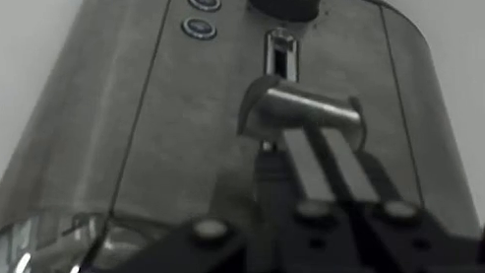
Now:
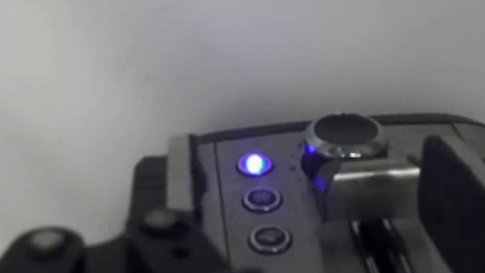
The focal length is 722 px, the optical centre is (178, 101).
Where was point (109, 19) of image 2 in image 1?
out of view
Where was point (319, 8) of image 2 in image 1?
out of view
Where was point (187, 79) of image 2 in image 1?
out of view
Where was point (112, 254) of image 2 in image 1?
on the gripper
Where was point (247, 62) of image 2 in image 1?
out of view
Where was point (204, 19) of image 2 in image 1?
out of view
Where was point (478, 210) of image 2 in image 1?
on the gripper
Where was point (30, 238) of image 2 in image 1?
on the gripper
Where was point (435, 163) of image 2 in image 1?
moved
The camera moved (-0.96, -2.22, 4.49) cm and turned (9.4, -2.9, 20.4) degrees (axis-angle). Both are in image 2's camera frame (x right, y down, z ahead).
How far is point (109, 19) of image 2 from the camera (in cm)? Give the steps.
Same point in image 1: out of view, so can't triangulate
Estimated depth ≈ 26.7 cm
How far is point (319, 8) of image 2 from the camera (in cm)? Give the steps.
Same point in image 1: out of view, so can't triangulate
Estimated depth ≈ 26.4 cm
